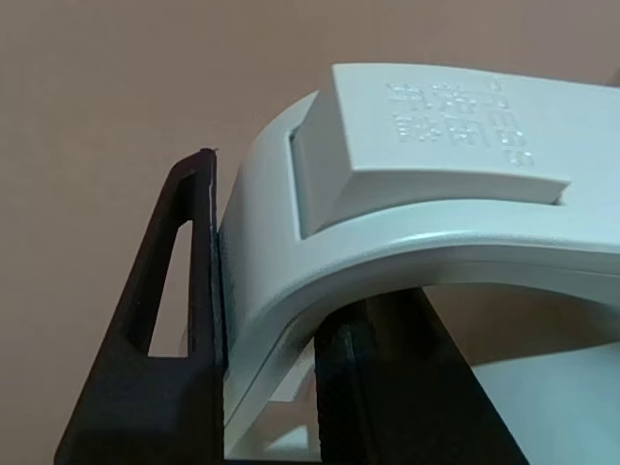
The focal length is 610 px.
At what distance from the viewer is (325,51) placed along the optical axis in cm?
28.6

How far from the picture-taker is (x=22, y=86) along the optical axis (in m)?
0.234

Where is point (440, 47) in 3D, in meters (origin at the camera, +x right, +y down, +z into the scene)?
(0.063, -0.093, 0.315)

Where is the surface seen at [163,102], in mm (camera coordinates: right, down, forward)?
(-66, -58, 267)

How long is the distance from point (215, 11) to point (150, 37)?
29mm

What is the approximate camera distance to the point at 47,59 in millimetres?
232

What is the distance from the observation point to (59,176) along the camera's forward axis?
267mm

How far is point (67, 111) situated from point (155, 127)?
41 millimetres

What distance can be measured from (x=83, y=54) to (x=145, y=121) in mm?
42

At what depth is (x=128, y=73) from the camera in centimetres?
25.0

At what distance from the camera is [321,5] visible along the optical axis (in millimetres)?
271

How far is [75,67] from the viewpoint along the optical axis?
239 mm

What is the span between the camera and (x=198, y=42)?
0.839ft

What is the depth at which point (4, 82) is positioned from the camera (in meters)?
0.229

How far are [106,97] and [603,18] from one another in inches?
10.53

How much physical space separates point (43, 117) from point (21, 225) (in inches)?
2.32

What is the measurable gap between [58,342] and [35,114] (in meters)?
0.146

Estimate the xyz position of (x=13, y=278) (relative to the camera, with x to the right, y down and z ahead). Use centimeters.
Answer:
(-15.0, 2.4, 29.1)
